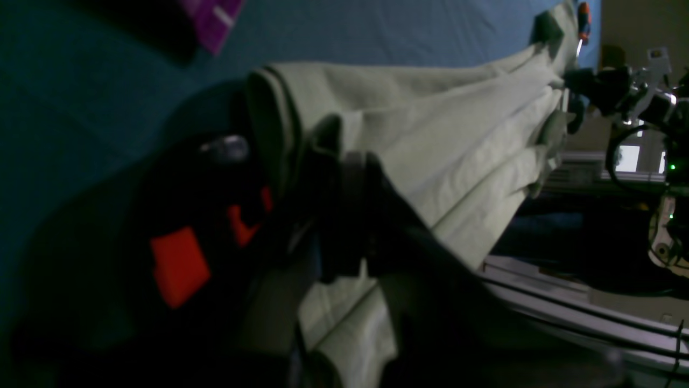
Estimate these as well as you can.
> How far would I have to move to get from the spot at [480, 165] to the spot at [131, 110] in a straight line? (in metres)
0.284 metres
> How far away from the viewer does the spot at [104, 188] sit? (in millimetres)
82 millimetres
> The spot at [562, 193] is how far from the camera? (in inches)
34.2 inches
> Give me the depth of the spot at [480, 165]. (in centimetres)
29.2 centimetres
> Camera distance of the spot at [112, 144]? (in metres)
0.082 metres
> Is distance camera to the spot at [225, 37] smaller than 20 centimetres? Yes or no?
yes
